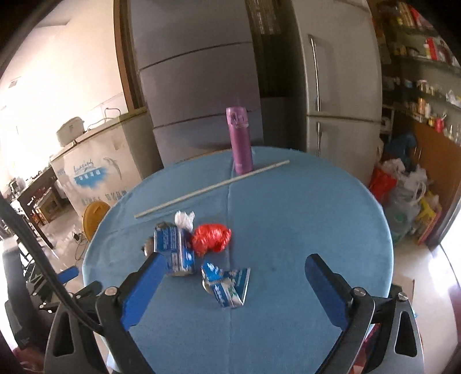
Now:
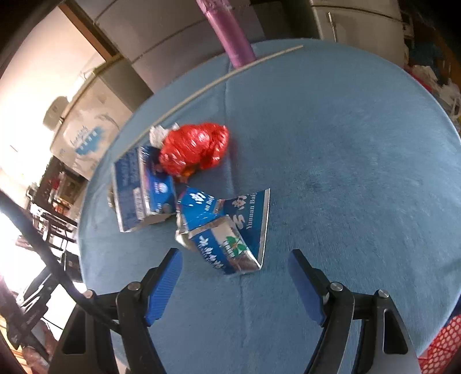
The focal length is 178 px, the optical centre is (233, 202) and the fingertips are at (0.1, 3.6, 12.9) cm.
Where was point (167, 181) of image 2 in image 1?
[191, 253]
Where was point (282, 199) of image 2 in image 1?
[255, 273]
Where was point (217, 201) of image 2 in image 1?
[220, 271]
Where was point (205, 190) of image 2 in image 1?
[214, 263]
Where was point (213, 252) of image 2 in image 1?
[221, 294]
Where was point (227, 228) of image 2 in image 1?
[228, 284]
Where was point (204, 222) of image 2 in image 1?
[216, 279]
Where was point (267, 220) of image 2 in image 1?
[247, 283]
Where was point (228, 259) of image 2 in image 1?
[227, 298]
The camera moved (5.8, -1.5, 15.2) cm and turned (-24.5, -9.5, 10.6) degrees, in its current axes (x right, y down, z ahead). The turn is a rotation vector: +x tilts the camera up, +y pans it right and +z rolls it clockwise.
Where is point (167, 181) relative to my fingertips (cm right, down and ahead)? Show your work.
Match in image 1: (191, 253)
Lens distortion: small
With the camera's turn undone = (191, 253) rotated by (24.5, 9.5, -10.6) degrees = (225, 179)
Disparity in x = 225 - 167 = 58 px
Pixels from centre = 225 - 233 = -8 px
Depth = (focal length * move right - pixels from centre * move ahead) / disparity = (178 * 5.8 - (-8) * 15.2) / 58 = (1032.4 - (-121.6)) / 58 = 1154 / 58 = 19.9 cm
Right of the camera: about -7.8 cm
Down from the camera: about -2.6 cm
Offset = (right, down, depth) - fingertips = (-7.8, -2.6, 19.9) - (0.1, 3.6, 12.9) = (-7.9, -6.2, 7.0) cm
Between the fingers? no
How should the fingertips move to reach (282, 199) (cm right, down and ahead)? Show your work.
Match in image 1: (255, 273)
Lens distortion: too large to triangulate
Depth by eye: about 16.1 cm
Right of the camera = (x - centre x) * depth / focal length = (282 - 233) * 16.1 / 178 = 4.4 cm
Down from the camera = (y - centre y) * depth / focal length = (199 - 202) * 16.1 / 178 = -0.3 cm
Offset = (right, down, depth) - fingertips = (4.4, -0.3, 16.1) - (0.1, 3.6, 12.9) = (4.3, -3.9, 3.2) cm
Between the fingers? no
